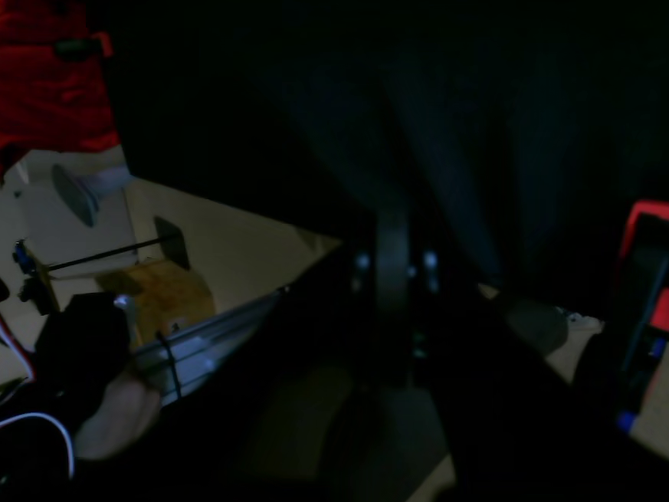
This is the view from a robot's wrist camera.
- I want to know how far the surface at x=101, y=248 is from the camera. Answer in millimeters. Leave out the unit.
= 2265
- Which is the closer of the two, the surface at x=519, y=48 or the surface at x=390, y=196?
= surface at x=519, y=48
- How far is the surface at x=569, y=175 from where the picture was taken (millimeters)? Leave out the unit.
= 177
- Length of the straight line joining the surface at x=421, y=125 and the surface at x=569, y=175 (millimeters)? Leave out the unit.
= 90
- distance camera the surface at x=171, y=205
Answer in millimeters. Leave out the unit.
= 2167
